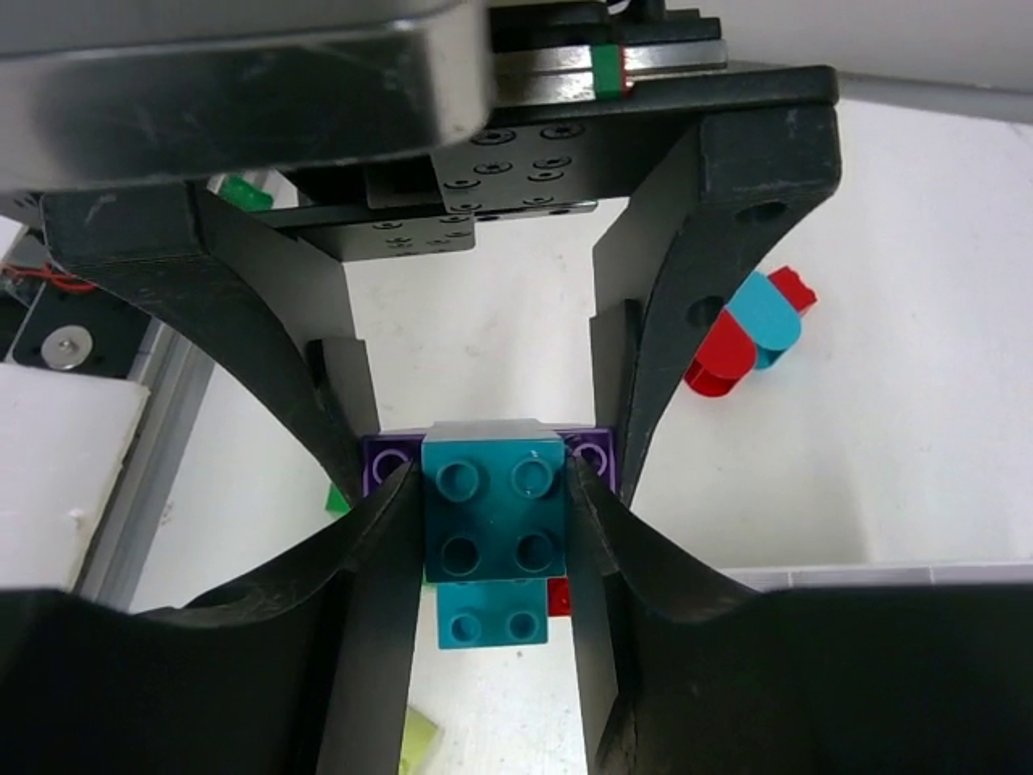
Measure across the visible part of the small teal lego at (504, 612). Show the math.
Actual span ~ 2.9 cm
Edges: (437, 616), (545, 611)
Span in pixels = sqrt((545 - 437)**2 + (616 - 611)**2) = 108 px
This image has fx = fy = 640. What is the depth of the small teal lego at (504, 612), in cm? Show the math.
Distance = focal length * actual span / span in pixels = 640 * 2.9 / 108 = 17.2 cm
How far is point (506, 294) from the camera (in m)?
0.435
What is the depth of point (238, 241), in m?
0.104
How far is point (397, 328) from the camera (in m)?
0.421
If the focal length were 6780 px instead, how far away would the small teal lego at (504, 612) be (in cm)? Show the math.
Distance = focal length * actual span / span in pixels = 6780 * 2.9 / 108 = 182.1 cm
